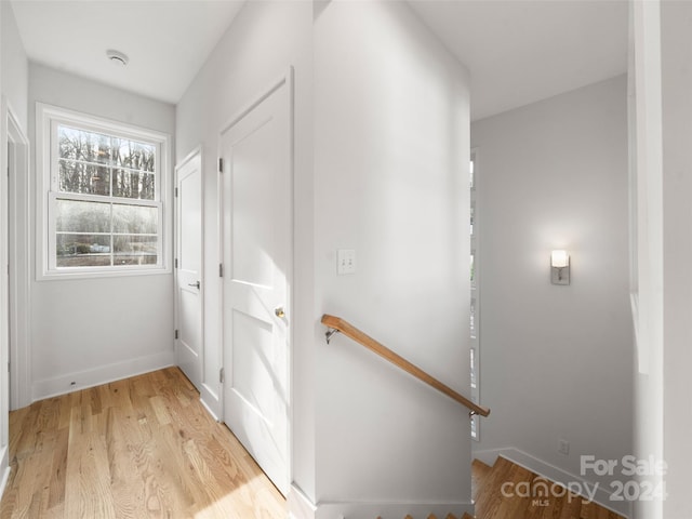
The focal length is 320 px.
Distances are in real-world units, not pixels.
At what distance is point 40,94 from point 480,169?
4.02 m

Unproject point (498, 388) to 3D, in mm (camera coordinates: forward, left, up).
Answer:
(3244, -1553, -1311)

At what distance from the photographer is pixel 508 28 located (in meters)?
2.03

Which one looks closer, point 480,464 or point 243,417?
point 243,417

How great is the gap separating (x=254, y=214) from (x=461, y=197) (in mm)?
1397

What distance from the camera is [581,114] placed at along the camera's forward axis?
272 centimetres

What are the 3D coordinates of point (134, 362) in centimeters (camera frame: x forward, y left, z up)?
(311, 206, -101)

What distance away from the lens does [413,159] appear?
1.86m

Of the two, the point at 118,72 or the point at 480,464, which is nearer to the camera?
the point at 118,72

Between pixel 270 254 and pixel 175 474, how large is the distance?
133 centimetres

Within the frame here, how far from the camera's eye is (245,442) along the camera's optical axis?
198 cm

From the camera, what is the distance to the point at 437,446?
2010 millimetres

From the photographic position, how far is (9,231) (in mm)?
2396

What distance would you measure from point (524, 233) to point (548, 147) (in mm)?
788

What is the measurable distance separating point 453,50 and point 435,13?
37cm

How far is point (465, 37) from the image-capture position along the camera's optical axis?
2.09 metres

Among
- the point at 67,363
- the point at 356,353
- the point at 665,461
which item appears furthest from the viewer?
the point at 67,363

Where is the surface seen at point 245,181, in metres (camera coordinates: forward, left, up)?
(1.99, 0.62, 0.49)

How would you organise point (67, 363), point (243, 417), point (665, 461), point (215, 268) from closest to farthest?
point (665, 461), point (243, 417), point (215, 268), point (67, 363)

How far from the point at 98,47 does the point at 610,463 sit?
17.0 feet

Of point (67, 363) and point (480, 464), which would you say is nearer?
point (67, 363)

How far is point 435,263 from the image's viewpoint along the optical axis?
202 centimetres

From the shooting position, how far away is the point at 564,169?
2812 millimetres
